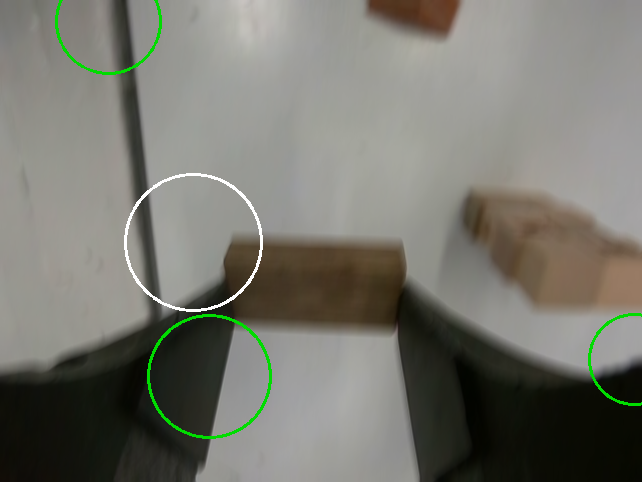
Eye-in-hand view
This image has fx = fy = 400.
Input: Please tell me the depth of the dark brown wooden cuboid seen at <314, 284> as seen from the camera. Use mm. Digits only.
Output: 133
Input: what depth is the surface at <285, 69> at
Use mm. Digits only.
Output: 279
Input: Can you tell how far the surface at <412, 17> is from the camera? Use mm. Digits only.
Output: 244
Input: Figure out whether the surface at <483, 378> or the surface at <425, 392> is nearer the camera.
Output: surface at <483, 378>
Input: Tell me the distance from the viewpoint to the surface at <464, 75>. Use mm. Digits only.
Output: 277
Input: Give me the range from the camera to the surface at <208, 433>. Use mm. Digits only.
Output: 113
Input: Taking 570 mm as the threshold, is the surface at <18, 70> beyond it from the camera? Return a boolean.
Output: False
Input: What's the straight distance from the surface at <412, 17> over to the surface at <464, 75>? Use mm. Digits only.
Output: 59
